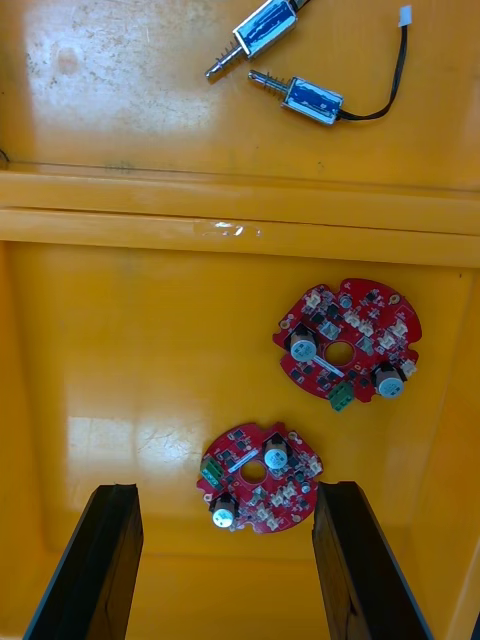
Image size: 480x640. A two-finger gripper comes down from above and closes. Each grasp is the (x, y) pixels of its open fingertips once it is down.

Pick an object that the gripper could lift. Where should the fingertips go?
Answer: [[279, 129], [306, 60]]

